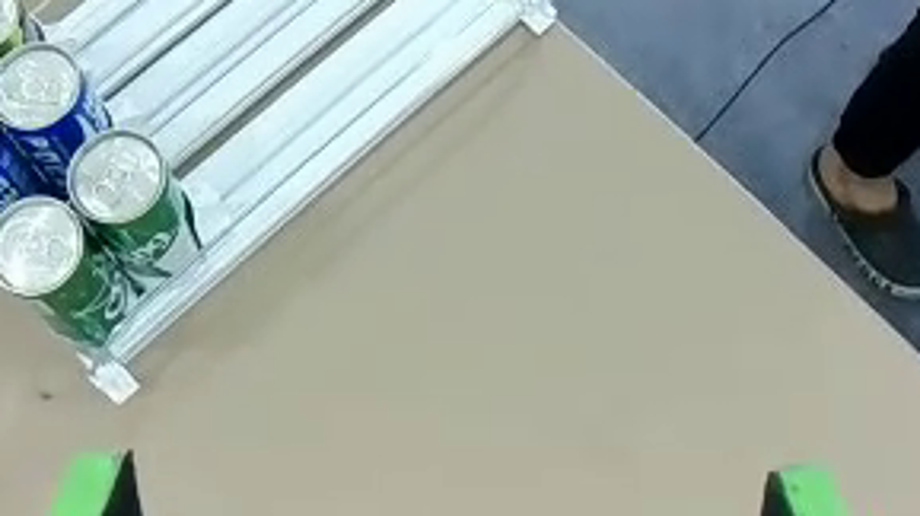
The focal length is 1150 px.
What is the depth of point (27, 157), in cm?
61.4
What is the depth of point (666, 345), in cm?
69.0
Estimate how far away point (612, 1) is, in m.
1.80
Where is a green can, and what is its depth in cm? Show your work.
Pixel: (125, 189)
Edge pixels: (100, 232), (169, 176)
Apparent span = √((169 - 100)² + (232 - 176)²) = 89 px
True span ≈ 4.6 cm
Distance = focal length · true span / apparent span = 1150 · 4.6 / 89 = 59.4 cm
